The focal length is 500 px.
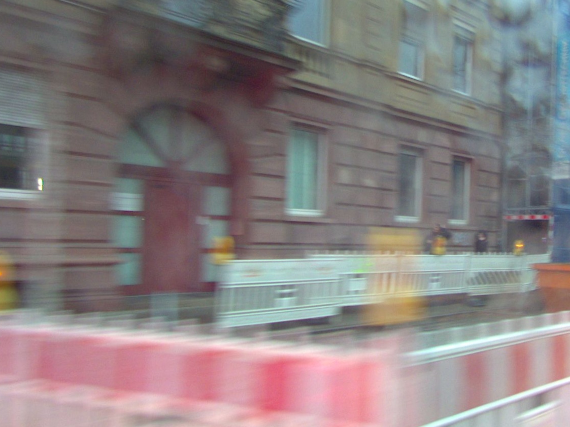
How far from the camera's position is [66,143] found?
8.29m

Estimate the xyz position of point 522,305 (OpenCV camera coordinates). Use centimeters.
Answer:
(495, 183, 993)

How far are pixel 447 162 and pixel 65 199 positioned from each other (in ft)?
30.7

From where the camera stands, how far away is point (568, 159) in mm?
13331

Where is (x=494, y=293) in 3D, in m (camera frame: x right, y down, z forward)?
(5.21, 1.91, 11.90)

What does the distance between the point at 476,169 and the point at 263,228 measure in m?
7.37

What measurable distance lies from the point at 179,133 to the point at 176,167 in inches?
25.5

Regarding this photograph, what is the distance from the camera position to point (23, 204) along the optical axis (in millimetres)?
7969

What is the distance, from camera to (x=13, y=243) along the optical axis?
7901 millimetres

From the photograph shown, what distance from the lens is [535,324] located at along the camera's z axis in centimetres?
857

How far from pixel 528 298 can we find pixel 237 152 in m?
6.64

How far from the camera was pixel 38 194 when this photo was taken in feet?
27.4

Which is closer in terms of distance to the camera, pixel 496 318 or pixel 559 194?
pixel 496 318

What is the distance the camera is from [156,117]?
9885 millimetres

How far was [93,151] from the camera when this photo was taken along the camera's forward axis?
27.9ft

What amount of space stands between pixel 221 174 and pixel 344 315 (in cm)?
383

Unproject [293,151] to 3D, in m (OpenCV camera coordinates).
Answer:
(0.22, -1.31, 11.23)

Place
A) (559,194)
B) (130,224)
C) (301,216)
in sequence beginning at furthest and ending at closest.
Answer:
1. (559,194)
2. (301,216)
3. (130,224)

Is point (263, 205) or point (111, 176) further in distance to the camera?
point (263, 205)

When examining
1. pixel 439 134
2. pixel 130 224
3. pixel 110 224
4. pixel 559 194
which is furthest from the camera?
pixel 559 194

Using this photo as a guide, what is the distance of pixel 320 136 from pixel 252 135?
2.09m

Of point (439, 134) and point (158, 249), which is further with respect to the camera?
point (439, 134)

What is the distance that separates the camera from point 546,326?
821 centimetres
